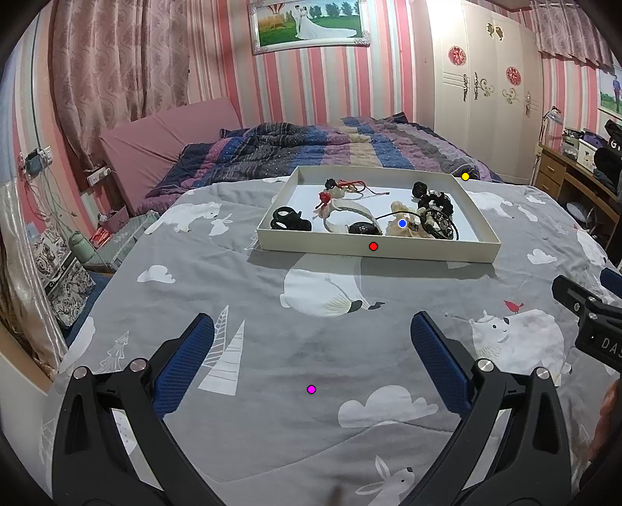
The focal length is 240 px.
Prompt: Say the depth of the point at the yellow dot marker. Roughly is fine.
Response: Roughly 1023 mm.

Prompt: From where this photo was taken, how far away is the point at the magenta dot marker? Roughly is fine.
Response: Looks like 174 mm.

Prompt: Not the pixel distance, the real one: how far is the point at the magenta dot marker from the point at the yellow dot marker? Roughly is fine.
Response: Straight line: 1269 mm.

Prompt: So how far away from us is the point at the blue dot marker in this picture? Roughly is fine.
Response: 311 mm from the camera.

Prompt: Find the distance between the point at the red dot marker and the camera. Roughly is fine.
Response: 285 mm from the camera.

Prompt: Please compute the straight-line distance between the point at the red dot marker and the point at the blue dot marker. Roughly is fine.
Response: approx 64 mm

